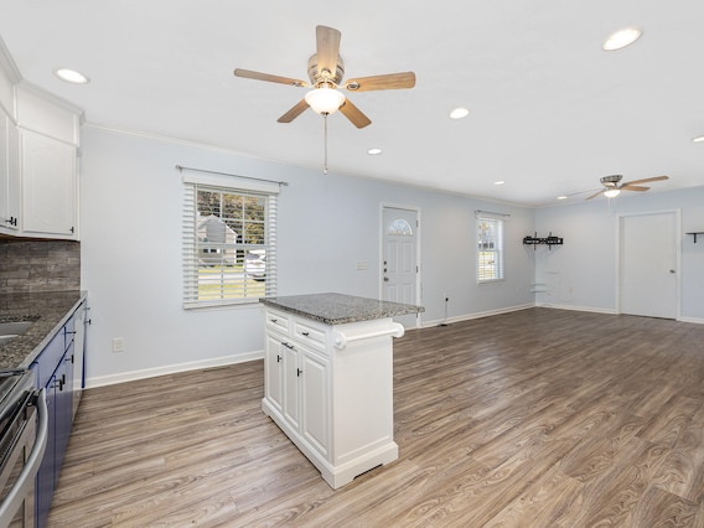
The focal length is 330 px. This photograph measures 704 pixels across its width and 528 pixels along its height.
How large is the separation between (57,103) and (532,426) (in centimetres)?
431

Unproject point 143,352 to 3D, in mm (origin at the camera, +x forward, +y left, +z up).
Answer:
(3144, 2090, -885)

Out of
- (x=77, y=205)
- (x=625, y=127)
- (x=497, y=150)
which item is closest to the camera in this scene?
(x=77, y=205)

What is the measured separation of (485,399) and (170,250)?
3314mm

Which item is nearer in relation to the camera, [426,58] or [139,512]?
[139,512]

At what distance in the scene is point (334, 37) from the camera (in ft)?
4.96

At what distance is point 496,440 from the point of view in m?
2.22

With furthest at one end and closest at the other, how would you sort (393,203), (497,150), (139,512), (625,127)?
(393,203), (497,150), (625,127), (139,512)

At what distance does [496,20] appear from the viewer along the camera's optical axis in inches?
68.3

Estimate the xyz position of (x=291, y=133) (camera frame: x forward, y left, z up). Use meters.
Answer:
(3.17, 0.60, 1.28)

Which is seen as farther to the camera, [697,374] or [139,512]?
[697,374]

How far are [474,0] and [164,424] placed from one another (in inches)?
127

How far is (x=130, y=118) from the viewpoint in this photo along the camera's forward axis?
2787 millimetres

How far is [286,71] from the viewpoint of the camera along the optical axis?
2167 millimetres

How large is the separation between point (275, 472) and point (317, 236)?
2956 millimetres

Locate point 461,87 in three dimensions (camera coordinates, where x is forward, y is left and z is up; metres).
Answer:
(2.41, -0.79, 1.28)

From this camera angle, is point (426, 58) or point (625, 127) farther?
point (625, 127)

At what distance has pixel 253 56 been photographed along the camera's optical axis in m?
1.99

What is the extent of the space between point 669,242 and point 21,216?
913cm

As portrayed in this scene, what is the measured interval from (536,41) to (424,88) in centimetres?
72

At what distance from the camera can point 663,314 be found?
638 cm

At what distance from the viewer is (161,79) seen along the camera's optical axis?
222 centimetres

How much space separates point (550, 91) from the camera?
2491mm
